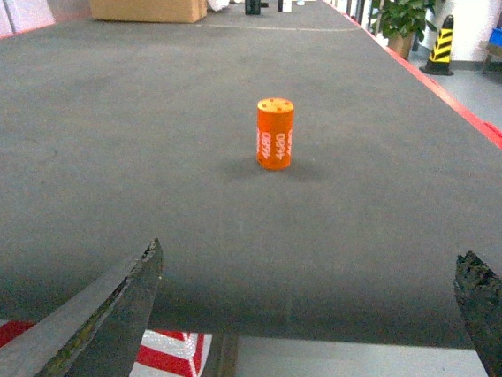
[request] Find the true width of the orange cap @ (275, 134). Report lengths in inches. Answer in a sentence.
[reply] From the image, the width of the orange cap @ (275, 134) is estimated at 1.7 inches.
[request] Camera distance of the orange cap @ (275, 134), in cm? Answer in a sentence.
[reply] The z-distance from the camera to the orange cap @ (275, 134) is 43.7 centimeters.
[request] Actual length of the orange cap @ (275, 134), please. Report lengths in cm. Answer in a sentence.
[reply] From one end to the other, the orange cap @ (275, 134) is roughly 9.3 centimeters.
